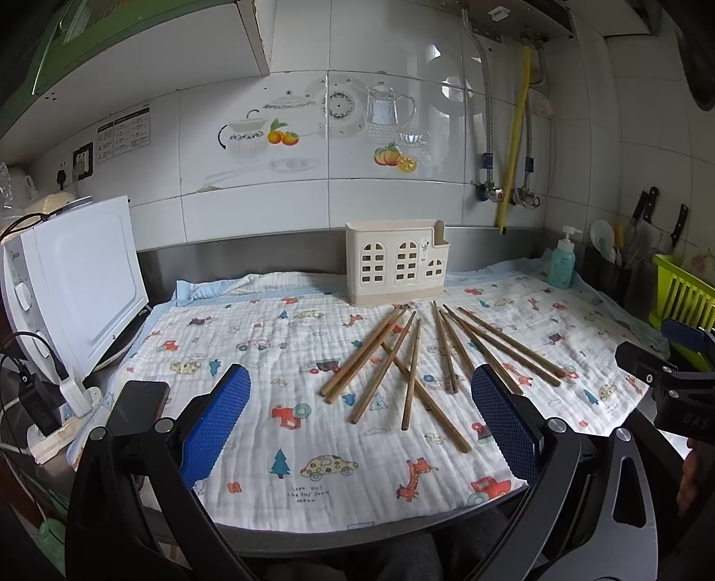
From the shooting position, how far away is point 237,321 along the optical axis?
17.45 inches

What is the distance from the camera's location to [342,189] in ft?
1.841

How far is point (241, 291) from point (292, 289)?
0.108 metres

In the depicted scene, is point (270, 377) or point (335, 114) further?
point (335, 114)

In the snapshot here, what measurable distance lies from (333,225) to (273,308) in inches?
8.83

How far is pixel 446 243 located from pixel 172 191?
59.1 cm

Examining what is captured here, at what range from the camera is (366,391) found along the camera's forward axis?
1.008 feet

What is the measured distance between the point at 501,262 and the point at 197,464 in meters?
0.785

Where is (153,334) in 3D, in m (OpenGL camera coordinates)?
(-0.366, -0.081, -0.381)

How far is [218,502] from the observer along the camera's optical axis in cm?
16.0

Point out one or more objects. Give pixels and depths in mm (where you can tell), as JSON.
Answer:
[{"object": "phone", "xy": [136, 407]}, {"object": "cream utensil holder", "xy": [396, 261], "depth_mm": 476}, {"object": "printed white cloth", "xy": [286, 447], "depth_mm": 228}, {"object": "white appliance", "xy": [85, 286]}]

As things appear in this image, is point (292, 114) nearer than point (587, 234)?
Yes

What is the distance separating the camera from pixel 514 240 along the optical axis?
0.680 m

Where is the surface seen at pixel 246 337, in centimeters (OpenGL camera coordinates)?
(-17.9, -7.6, -40.1)

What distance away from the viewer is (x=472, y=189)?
24.46 inches

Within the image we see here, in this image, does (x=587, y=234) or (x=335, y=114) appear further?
(x=587, y=234)

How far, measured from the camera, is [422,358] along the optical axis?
0.360 metres

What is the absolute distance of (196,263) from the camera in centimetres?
52.7
